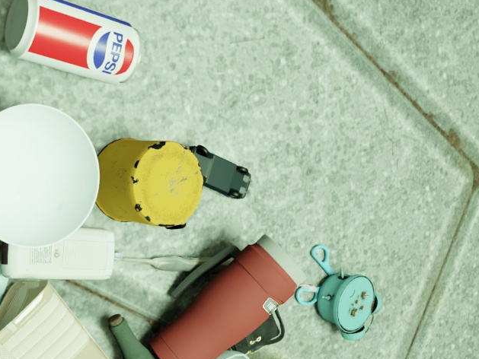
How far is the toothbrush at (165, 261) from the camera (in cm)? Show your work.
Opposite edges: (114, 254), (215, 257)
Physical span parallel to the image plane ≈ 12.9 cm
Apparent span = √((215 - 114)² + (257 - 254)²) = 101 px
Focal length ≈ 700 px
Distance = focal length × physical span / apparent span = 700 × 12.9 / 101 = 89.4 cm
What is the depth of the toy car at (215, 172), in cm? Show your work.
Opposite edges: (187, 148), (250, 180)
Physical span parallel to the image plane ≈ 9.1 cm
Apparent span = √((250 - 187)² + (180 - 148)²) = 71 px
Distance = focal length × physical span / apparent span = 700 × 9.1 / 71 = 89.7 cm
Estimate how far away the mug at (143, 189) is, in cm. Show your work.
Opposite edges: (99, 183), (203, 183)
Physical span parallel to the image plane ≈ 12.1 cm
Apparent span = 203 - 99 = 104 px
Distance = focal length × physical span / apparent span = 700 × 12.1 / 104 = 81.4 cm
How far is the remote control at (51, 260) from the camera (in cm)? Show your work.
Opposite edges: (1, 253), (114, 253)
Physical span parallel to the image plane ≈ 12.8 cm
Apparent span = 114 - 1 = 113 px
Distance = focal length × physical span / apparent span = 700 × 12.8 / 113 = 79.3 cm
